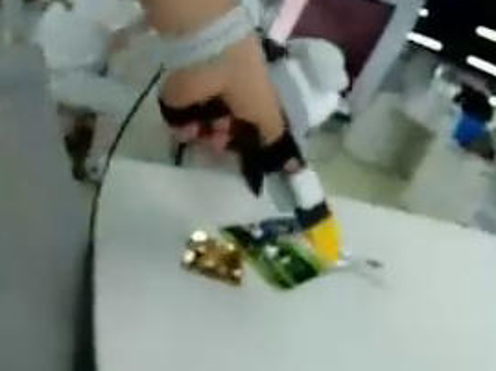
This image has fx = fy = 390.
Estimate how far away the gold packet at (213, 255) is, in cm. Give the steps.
True size ~ 5.9 cm
Edges: (186, 248), (241, 264)
Apparent size = sqrt((241 - 186)**2 + (264 - 248)**2) = 57 px
Depth = focal length * true size / apparent size = 390 * 5.9 / 57 = 40.4 cm
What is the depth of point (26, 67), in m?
0.248
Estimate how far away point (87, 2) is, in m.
1.276
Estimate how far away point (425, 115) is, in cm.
301.9
